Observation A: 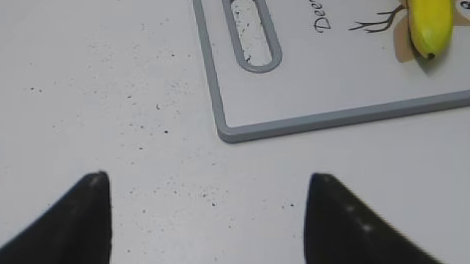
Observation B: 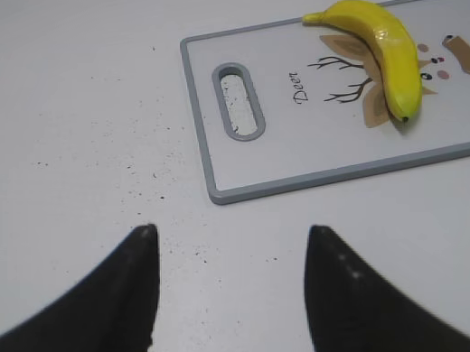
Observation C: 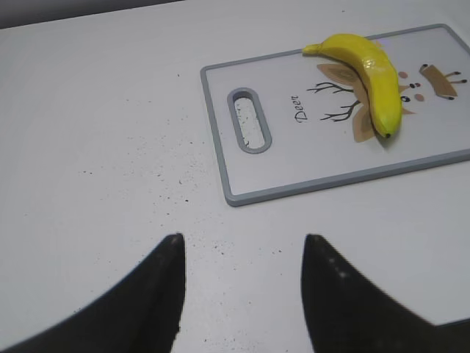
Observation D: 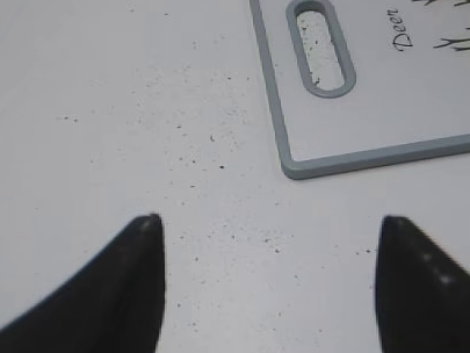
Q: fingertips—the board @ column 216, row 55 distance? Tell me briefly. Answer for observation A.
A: approx 30.3cm
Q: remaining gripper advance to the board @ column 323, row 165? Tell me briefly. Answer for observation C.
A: Roughly 25.8cm.
